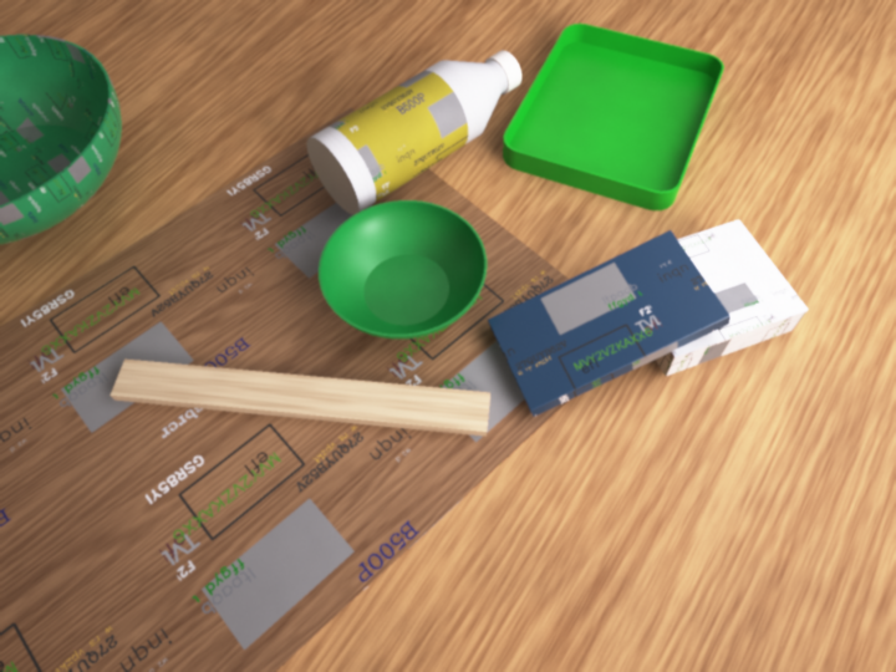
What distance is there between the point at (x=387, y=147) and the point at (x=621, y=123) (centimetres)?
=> 20.2 cm.
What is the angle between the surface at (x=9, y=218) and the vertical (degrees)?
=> 6 degrees.
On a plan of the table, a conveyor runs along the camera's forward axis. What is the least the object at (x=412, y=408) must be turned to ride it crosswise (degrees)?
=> 7 degrees.
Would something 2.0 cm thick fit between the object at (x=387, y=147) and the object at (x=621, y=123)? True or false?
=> False.
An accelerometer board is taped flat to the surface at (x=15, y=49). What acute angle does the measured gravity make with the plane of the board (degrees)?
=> 6 degrees.
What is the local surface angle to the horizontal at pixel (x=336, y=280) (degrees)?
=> 49 degrees.
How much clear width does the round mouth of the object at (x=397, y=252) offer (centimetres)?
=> 10.7 cm.
